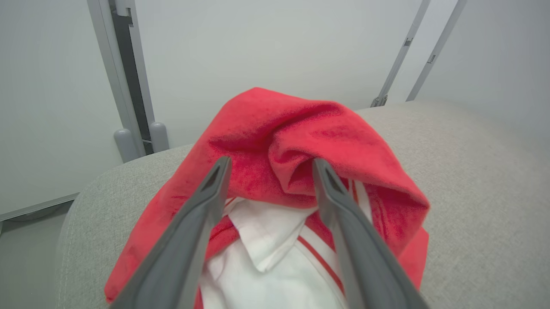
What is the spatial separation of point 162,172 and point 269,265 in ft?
0.68

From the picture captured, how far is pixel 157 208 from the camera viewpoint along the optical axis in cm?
15.3

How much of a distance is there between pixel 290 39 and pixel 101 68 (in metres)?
0.48

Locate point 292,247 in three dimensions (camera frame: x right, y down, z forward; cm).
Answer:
(1.3, 6.5, 14.2)

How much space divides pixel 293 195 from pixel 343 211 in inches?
2.54

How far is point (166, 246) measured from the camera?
0.06 meters

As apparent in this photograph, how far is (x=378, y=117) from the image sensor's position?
48.4cm

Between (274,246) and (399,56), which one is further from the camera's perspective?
(399,56)

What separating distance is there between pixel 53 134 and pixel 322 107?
1.949 feet

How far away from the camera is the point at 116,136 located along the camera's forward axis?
0.51 meters

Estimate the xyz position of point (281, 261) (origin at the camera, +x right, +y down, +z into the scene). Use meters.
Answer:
(0.006, 0.072, 0.137)

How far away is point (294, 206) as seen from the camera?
14.0cm

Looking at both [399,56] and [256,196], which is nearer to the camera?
[256,196]

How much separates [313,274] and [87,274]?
19.7 cm

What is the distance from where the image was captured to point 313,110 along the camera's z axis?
12.0 cm

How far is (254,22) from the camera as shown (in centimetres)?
53.4

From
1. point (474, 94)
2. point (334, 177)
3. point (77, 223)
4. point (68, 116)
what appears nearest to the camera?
point (334, 177)

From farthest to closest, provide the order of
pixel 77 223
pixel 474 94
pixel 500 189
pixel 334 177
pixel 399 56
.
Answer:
pixel 399 56 > pixel 474 94 > pixel 500 189 > pixel 77 223 > pixel 334 177

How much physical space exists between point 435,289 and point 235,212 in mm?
195

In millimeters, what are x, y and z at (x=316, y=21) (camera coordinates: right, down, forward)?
(133, -402, 629)

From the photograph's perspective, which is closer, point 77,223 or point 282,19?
point 77,223

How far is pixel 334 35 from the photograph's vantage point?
2.298 feet

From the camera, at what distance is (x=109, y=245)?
19.3 centimetres
